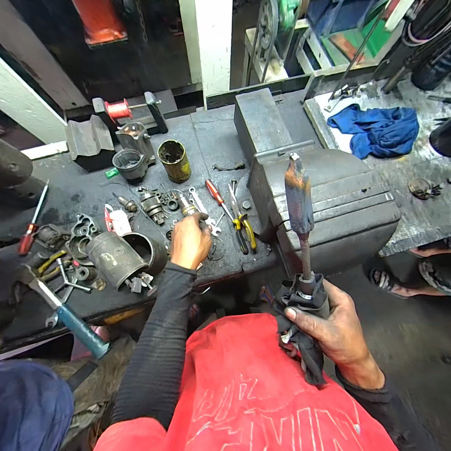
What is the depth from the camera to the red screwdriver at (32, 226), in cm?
56.9
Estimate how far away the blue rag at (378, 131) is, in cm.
60.5
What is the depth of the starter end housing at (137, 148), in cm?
57.9
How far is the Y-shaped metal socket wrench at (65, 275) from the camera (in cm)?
53.6
